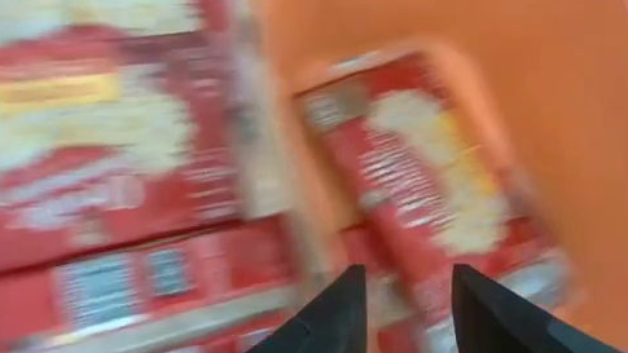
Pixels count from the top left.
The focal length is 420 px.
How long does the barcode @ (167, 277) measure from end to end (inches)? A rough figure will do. Roughly 1 inch at its longest.
